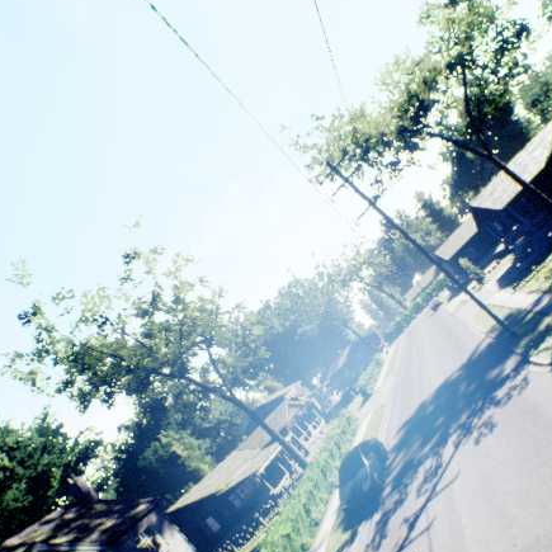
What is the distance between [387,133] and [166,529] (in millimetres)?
30325

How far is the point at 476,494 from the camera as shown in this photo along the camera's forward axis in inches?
372

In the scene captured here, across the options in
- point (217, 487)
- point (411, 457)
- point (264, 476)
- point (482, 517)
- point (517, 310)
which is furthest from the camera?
point (264, 476)

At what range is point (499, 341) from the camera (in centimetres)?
1862

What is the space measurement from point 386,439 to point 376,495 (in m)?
7.36

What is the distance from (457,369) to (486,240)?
42.0m

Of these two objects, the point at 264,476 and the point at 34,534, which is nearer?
the point at 34,534

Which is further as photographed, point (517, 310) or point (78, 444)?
point (78, 444)

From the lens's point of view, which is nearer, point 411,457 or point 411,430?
point 411,457

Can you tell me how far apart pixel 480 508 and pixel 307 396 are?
66.0 metres

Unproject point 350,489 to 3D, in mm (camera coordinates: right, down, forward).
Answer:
(3100, 8751, 15540)

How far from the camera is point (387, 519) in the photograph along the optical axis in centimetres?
1270

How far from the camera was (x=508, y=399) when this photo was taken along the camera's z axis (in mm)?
12627

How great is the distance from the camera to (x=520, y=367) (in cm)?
1404

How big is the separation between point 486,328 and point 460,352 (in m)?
2.33

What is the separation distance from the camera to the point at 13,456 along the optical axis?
2018 inches

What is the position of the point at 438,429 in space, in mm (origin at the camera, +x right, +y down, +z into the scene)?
(6898, 6517, 15908)

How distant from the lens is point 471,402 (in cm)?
1525

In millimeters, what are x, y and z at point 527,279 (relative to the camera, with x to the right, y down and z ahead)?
(16831, 310, 25458)

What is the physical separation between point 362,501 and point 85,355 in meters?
20.8

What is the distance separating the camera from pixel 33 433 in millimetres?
56999

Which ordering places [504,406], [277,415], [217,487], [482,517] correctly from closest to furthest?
1. [482,517]
2. [504,406]
3. [217,487]
4. [277,415]

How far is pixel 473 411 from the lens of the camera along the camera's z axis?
46.7ft
